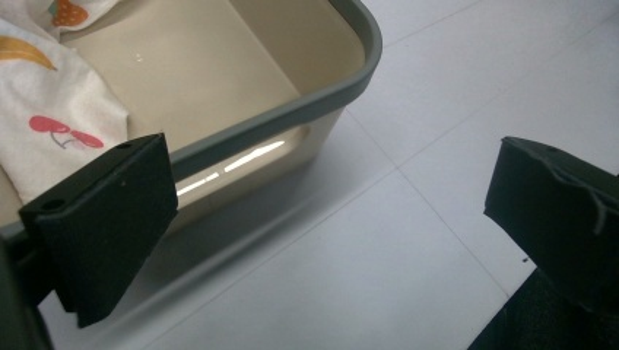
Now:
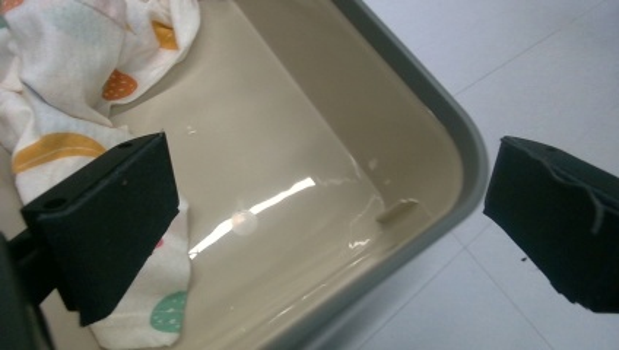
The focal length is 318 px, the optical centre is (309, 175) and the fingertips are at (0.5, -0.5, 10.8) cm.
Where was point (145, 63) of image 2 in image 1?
out of view
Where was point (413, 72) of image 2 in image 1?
out of view
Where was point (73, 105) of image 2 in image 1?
[15, 15]
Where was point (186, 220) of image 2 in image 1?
[125, 126]
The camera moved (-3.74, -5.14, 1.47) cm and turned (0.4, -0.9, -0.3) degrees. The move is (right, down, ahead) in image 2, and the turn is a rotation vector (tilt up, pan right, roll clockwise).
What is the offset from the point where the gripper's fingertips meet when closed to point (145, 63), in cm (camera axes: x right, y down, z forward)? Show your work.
Match in image 1: out of view, so can't triangulate
Depth ≈ 21.3 cm
Right of the camera = (x − centre x) × depth ÷ focal length = (145 − 309) × 21.3 ÷ 318 = -11.0 cm
Down from the camera = (y − centre y) × depth ÷ focal length = (63 − 175) × 21.3 ÷ 318 = -7.5 cm
Offset = (right, down, depth) − fingertips = (-11.0, -7.5, 21.3) − (0.5, -0.5, 10.8) = (-11.5, -7.0, 10.5) cm
Would the fingertips close on that exact spot? no
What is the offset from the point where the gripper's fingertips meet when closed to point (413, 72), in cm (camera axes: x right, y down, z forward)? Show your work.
Match in image 1: out of view, so can't triangulate
Depth ≈ 14.9 cm
Right of the camera = (x − centre x) × depth ÷ focal length = (413 − 309) × 14.9 ÷ 318 = 4.9 cm
Down from the camera = (y − centre y) × depth ÷ focal length = (72 − 175) × 14.9 ÷ 318 = -4.8 cm
Offset = (right, down, depth) − fingertips = (4.9, -4.8, 14.9) − (0.5, -0.5, 10.8) = (4.4, -4.3, 4.1) cm
Would the fingertips close on that exact spot? no
